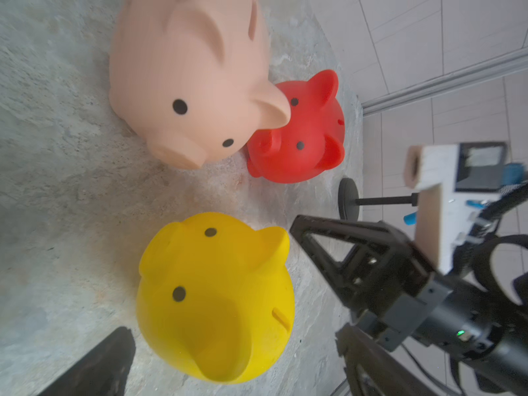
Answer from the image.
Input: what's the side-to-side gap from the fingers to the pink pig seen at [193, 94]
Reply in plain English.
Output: For the pink pig seen at [193, 94]: 24 millimetres to the left.
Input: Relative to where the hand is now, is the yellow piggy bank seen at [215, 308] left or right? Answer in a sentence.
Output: I'd say left.
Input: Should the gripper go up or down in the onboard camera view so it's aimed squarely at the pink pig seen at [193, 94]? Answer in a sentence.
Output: The gripper should go up.
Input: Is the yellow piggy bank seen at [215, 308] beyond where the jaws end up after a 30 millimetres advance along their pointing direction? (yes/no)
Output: No.
